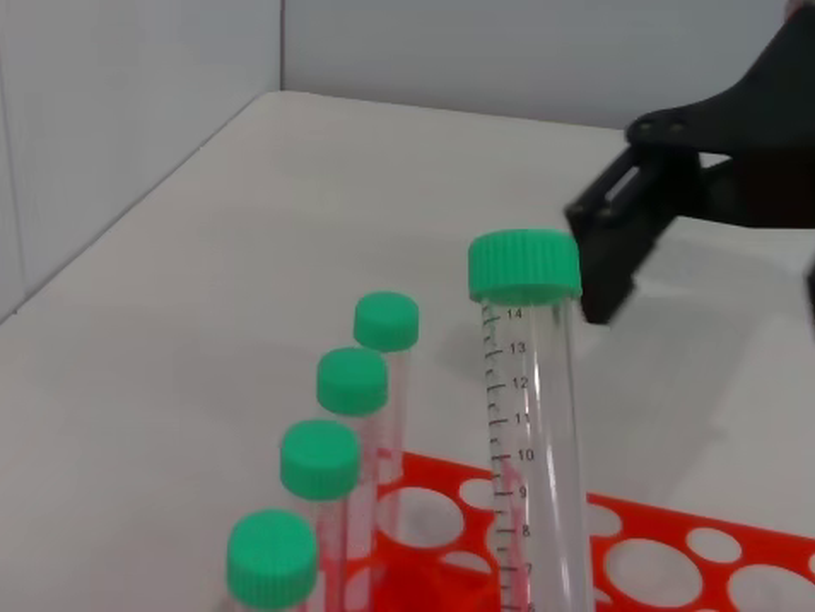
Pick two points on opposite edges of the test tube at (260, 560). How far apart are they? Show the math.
Actual size ≈ 2.0 cm
Edge pixels: (228, 560), (316, 560)
Size in the image = 316 − 228 = 88 px
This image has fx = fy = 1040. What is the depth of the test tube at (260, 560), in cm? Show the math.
Depth = focal length × actual size / size in the image = 1040 × 2.0 / 88 = 23.6 cm
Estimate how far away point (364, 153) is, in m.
0.739
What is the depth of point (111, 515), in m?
0.406
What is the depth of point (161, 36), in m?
0.635
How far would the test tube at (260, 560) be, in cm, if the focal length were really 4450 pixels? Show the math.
Depth = focal length × actual size / size in the image = 4450 × 2.0 / 88 = 101.1 cm
